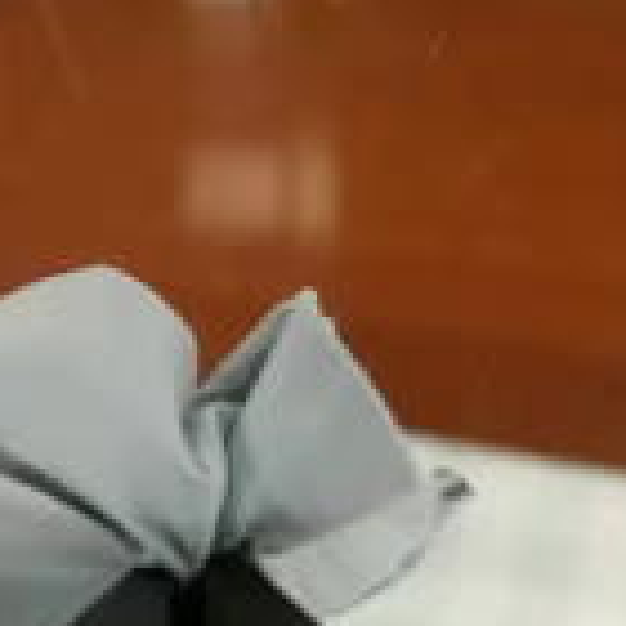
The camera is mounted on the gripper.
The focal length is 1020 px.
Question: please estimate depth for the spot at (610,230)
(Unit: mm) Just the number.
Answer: 835

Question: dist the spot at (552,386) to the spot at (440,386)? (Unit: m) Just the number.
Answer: 0.077

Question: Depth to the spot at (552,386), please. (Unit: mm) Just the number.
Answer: 750

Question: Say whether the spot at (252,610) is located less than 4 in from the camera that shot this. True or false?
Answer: False

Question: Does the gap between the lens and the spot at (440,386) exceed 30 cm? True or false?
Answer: True

